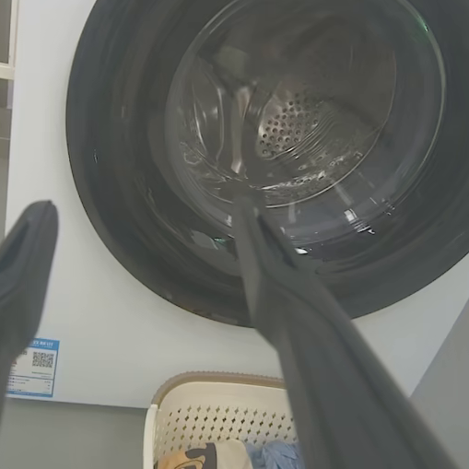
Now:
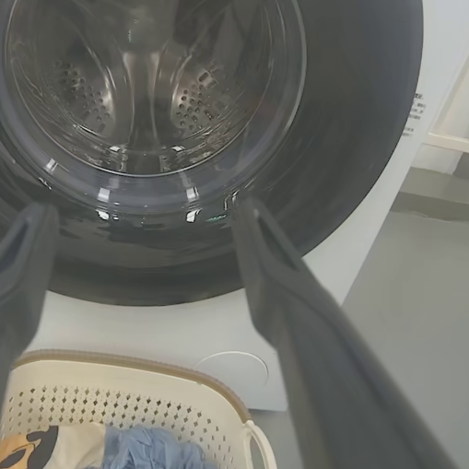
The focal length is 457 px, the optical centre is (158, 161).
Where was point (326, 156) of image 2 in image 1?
[460, 189]
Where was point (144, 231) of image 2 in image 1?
hidden
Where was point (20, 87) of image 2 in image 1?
[185, 135]
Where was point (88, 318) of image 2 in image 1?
[226, 341]
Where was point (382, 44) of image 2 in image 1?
out of view
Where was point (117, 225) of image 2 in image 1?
hidden
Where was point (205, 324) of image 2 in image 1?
hidden
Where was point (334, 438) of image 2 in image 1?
on the gripper
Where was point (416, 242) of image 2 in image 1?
out of view
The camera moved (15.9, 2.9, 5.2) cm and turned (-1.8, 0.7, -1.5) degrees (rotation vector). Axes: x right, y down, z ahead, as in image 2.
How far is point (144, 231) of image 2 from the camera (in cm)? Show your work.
Same point in image 1: hidden, so can't triangulate
Depth by eye ≈ 48.9 cm
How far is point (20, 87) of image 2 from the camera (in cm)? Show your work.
Same point in image 1: (185, 135)
Lens distortion: small
Corrected for the turn = (185, 135) rotated by (1.8, -0.7, 1.5) degrees = (180, 121)
Parallax in x = 180 - 20 = 160 px
Pixels from centre = 180 - 158 = 22 px
Depth = (focal length × move right - pixels from centre × move ahead) / parallax = (457 × 15.9 - 22 × 5.2) / 160 = (7266.3 - 114.4) / 160 = 7151.9 / 160 = 44.7 cm
